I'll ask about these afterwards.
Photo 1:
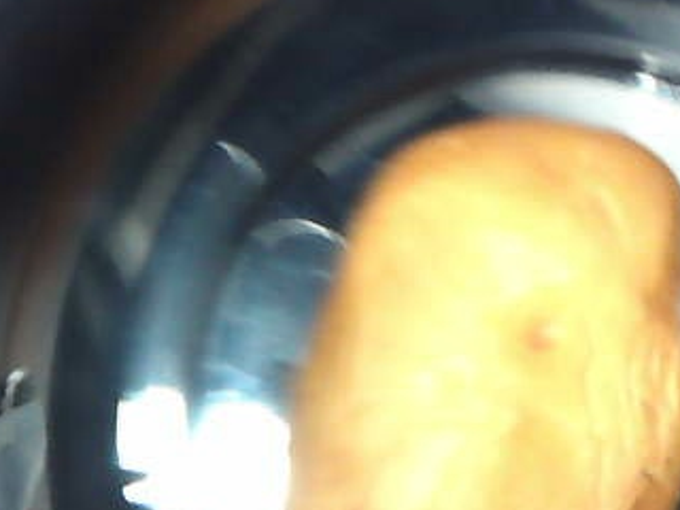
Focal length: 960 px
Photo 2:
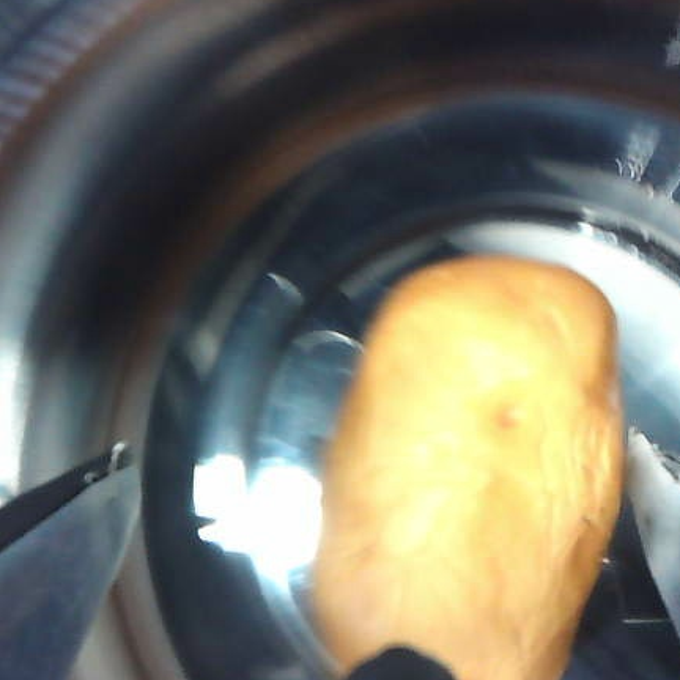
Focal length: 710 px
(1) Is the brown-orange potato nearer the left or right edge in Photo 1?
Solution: right
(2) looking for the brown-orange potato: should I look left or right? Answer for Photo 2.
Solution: right
